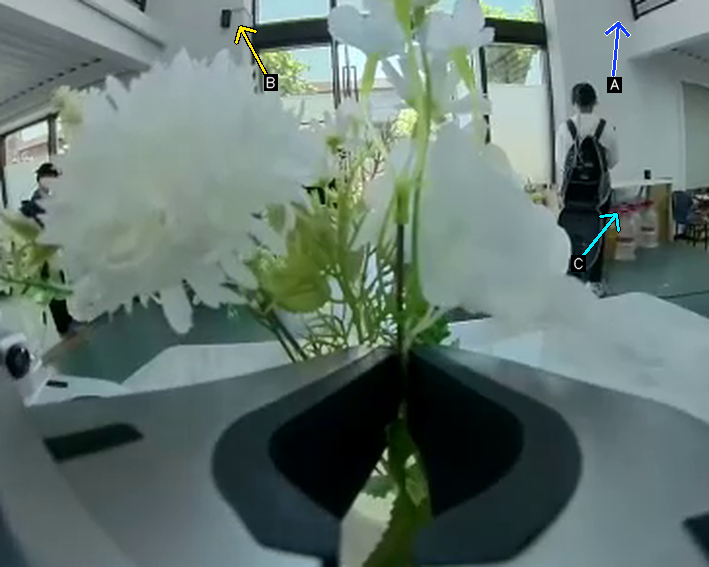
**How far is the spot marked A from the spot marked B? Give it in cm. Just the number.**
473

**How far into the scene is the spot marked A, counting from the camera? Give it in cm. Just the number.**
179

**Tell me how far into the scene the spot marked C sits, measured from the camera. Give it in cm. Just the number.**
226

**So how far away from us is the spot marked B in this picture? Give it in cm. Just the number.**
228

